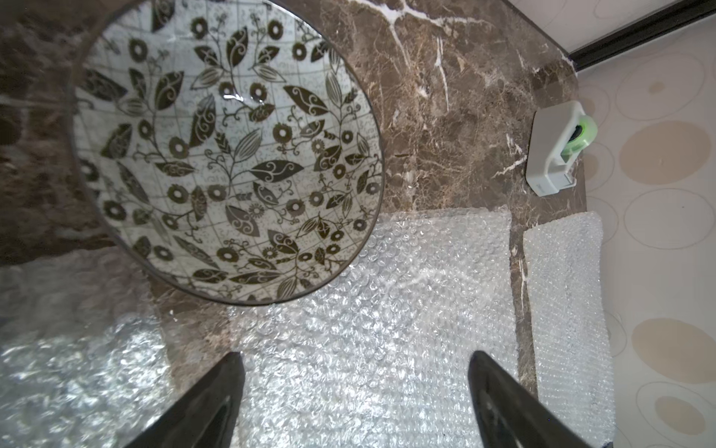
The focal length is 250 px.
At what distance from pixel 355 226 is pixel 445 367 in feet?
0.62

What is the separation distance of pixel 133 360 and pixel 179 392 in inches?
1.06

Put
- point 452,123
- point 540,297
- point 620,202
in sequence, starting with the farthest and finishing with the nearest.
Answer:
point 620,202 > point 540,297 > point 452,123

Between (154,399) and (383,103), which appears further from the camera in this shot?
(383,103)

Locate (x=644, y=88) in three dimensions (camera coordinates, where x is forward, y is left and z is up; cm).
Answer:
(46.8, -54.5, 23.7)

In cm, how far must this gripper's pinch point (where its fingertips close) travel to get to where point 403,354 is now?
13.6

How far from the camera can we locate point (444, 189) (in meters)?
0.25

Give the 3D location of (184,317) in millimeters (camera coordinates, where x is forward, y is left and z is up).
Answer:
(130, 88, -45)

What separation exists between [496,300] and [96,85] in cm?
35.3

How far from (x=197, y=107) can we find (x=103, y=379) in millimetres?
123

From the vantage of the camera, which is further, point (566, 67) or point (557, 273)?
point (566, 67)

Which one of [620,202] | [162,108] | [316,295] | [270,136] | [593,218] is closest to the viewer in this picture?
[162,108]

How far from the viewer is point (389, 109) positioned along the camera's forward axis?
21.4 centimetres

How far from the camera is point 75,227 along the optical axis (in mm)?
109

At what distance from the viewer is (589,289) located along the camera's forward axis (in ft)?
1.53

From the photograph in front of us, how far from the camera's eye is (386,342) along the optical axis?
0.667 feet

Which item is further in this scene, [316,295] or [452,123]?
[452,123]

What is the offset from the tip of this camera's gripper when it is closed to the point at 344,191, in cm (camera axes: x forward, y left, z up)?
(4.8, 0.6, 6.8)

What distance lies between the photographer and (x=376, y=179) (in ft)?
0.45

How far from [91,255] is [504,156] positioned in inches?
15.22

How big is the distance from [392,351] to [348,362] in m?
0.04

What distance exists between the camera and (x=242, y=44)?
112mm

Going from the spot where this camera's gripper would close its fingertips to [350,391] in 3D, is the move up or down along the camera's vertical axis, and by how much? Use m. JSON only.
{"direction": "down", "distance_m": 0.064}

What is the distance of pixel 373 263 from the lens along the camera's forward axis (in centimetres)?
19.9

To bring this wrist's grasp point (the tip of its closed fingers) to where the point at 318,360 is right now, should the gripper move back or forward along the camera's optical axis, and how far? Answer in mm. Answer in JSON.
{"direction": "forward", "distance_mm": 75}

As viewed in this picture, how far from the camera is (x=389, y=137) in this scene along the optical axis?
21.3cm

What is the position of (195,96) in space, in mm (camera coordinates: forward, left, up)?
(113, 72, 54)
